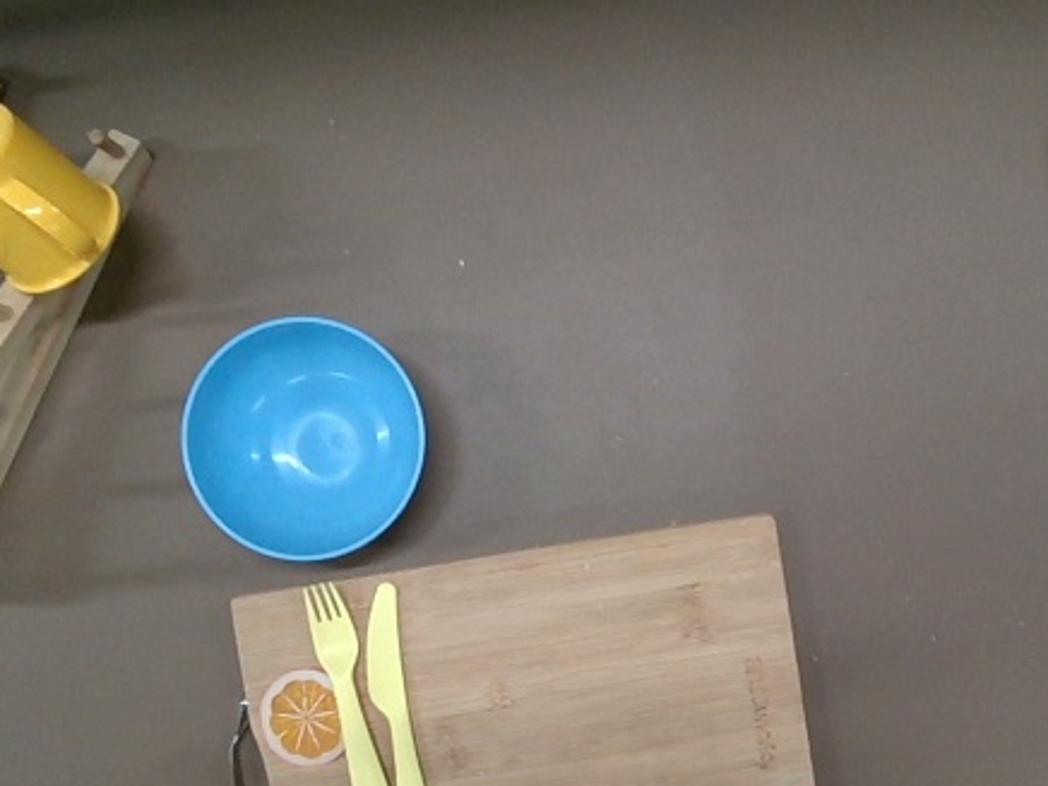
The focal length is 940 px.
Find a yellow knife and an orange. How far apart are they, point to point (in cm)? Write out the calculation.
Yellow knife: at (388, 679), depth ≈ 55.3 cm
Orange: at (301, 719), depth ≈ 55.3 cm
Gap in the image plane ≈ 5.7 cm
Depth gap = 55.3 - 55.3 = 0.0 cm
Distance = √(gap in the image plane² + depth gap²) = √(5.7² + 0.0²) = 5.7 cm
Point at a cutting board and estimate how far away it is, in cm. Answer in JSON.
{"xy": [606, 688], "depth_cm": 55.7}
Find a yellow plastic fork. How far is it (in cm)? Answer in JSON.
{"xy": [335, 635], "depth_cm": 55.1}
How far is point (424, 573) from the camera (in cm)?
55.6
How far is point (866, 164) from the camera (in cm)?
56.8
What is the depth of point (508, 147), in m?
0.565
